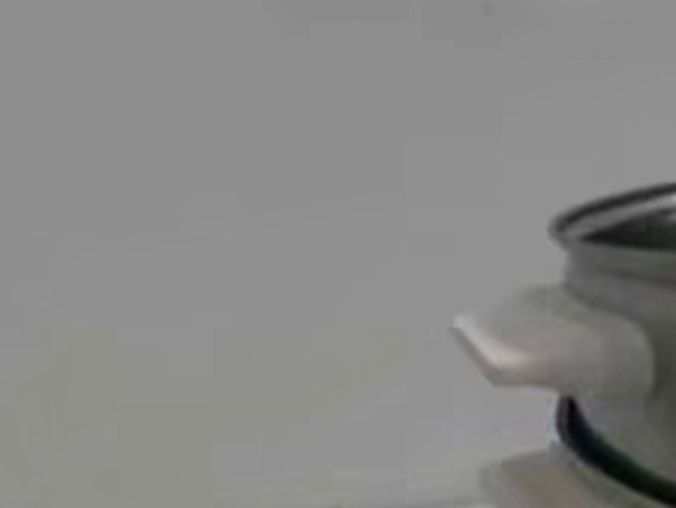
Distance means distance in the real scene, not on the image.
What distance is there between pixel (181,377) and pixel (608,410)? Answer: ~15.2 inches
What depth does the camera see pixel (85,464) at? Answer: ~26.2 inches
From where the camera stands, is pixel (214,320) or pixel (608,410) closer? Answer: pixel (608,410)
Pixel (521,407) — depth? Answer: ~27.6 inches
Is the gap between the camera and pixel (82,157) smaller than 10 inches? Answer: no
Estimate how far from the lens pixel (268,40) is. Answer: ~25.7 inches
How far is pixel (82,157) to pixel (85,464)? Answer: ~8.3 inches
